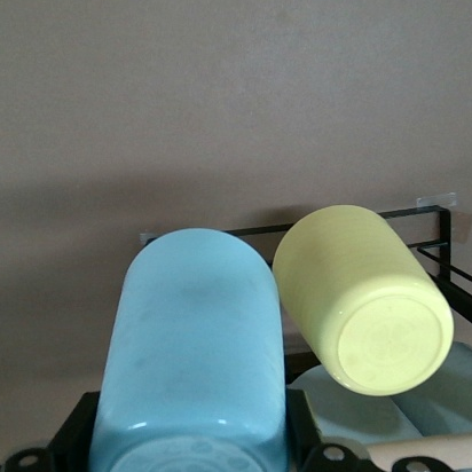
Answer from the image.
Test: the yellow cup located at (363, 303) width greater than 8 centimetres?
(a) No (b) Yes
a
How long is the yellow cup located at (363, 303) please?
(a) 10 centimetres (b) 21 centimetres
a
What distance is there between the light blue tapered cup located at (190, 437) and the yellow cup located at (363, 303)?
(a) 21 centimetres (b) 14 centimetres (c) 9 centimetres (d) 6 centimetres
c
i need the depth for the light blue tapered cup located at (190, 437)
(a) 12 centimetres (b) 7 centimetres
a
